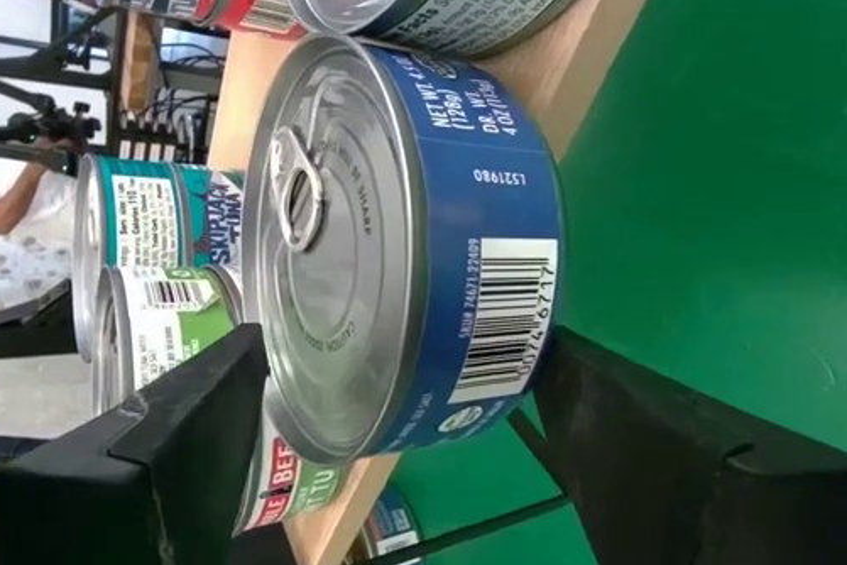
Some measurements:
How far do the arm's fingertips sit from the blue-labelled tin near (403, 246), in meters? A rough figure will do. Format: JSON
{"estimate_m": 0.03}
